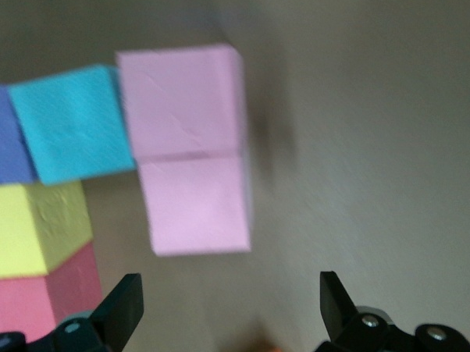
Query: In the left-right direction, how far is the pink cube at column 197, row 204 from the fingers?
Result: left by 2.1 cm
Query: Find: distance between gripper tips and the light blue block at column 70, row 115.
Result: 12.8 cm
Query: Which vertical way does the arm shift, in its camera's picture, to aim straight at the yellow block at column 44, row 218?
Result: up
